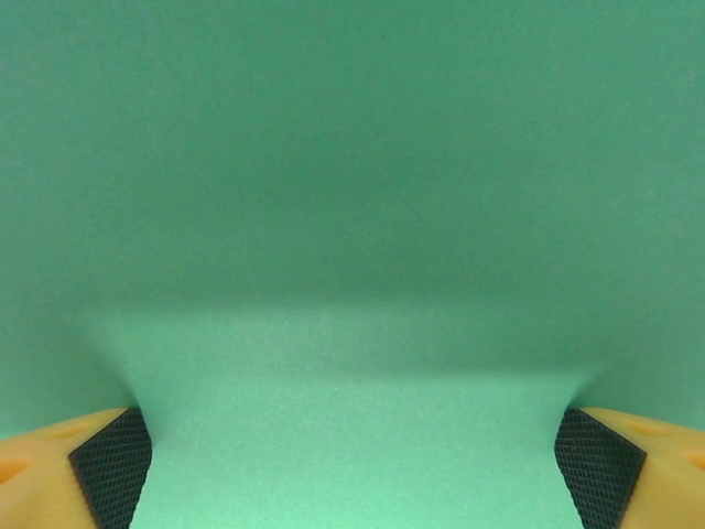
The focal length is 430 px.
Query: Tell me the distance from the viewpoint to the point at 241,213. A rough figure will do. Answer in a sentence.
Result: The point at 241,213 has a depth from the camera of 3 in.
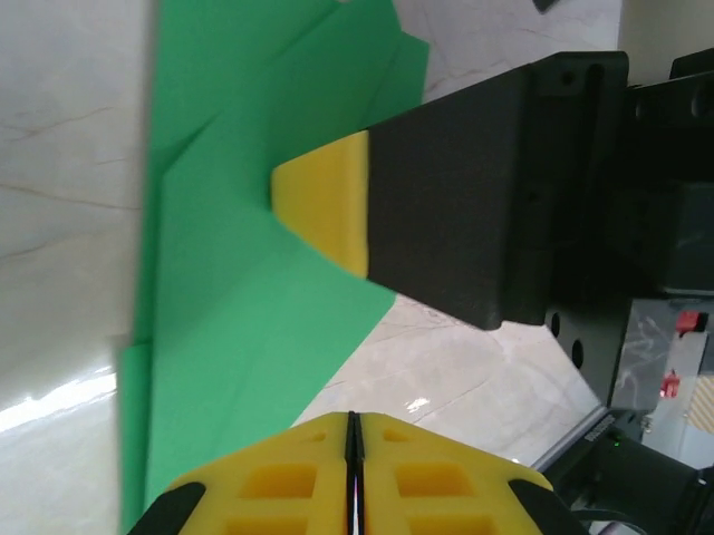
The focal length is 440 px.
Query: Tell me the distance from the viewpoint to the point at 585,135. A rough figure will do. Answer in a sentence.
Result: The point at 585,135 has a depth from the camera of 4 in.
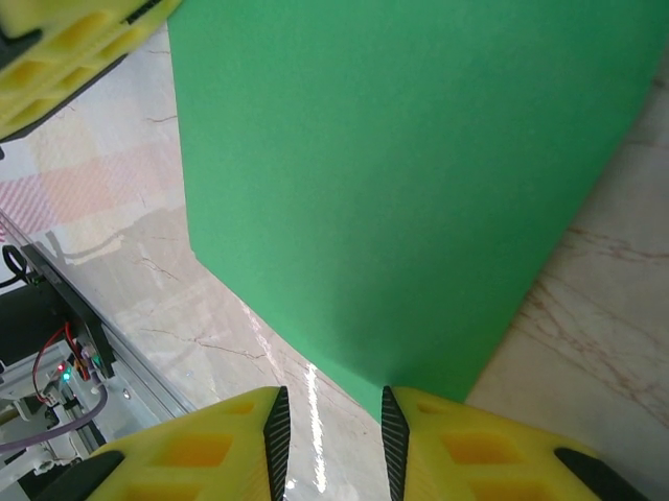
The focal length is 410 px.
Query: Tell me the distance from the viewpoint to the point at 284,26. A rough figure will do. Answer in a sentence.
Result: The point at 284,26 has a depth from the camera of 3 in.
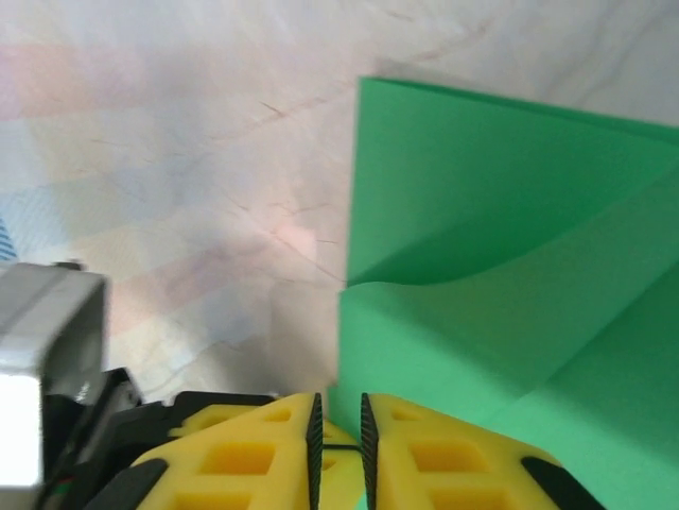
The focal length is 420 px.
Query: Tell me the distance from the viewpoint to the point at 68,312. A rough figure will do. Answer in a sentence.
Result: The point at 68,312 has a depth from the camera of 4 in.
